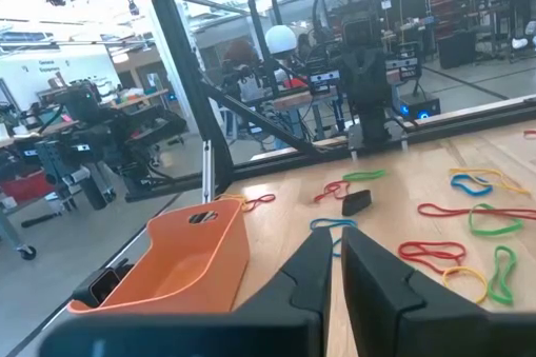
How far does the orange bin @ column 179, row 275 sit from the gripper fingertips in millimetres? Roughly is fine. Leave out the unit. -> 410
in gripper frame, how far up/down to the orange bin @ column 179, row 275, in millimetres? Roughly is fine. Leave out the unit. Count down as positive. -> 215
